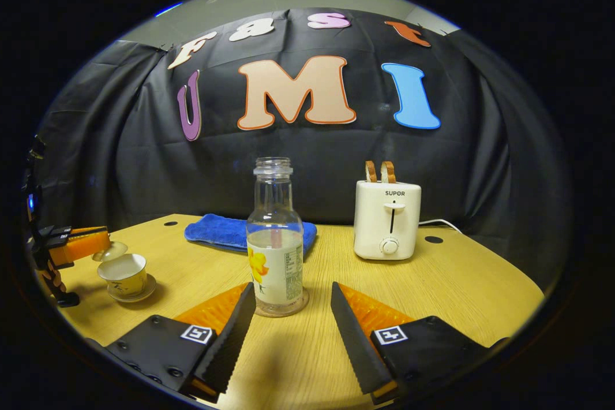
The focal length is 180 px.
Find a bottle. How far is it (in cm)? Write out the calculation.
Position in the image: (274, 248)
Endpoints: (246, 238), (302, 235)
Apparent size = sqrt((302 - 246)**2 + (238 - 235)**2) = 56 px
True size ~ 5.4 cm
Distance from the camera = focal length * true size / apparent size = 180 * 5.4 / 56 = 17.4 cm
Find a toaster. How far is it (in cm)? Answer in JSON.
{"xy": [387, 219], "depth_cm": 29.3}
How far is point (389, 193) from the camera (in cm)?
28.3
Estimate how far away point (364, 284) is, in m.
0.251
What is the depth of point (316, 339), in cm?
14.4
